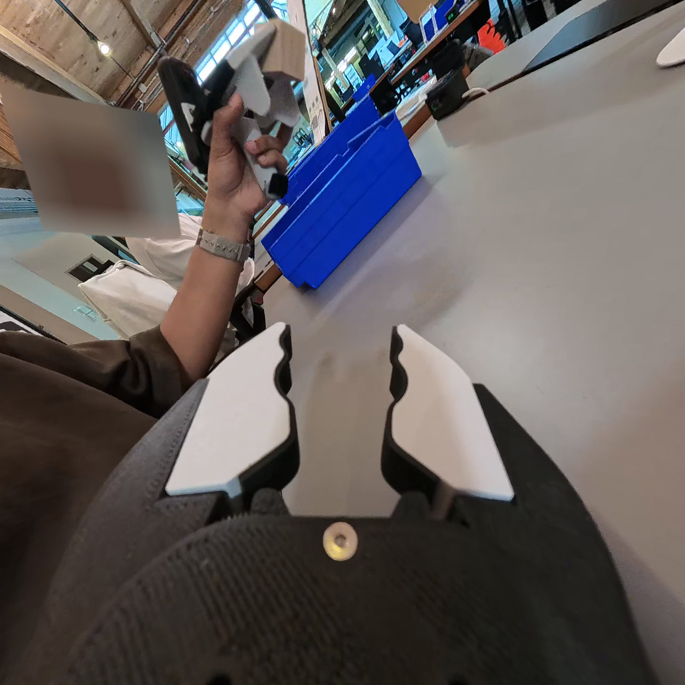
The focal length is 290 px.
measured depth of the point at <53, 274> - 365.9 centimetres
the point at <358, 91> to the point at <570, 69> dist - 459.2 centimetres
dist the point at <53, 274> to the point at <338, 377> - 506.9 centimetres
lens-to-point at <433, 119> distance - 66.0 centimetres
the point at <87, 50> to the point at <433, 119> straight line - 567.9 centimetres
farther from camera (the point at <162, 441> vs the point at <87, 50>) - the point at <87, 50>
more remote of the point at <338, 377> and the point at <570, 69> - the point at <570, 69>
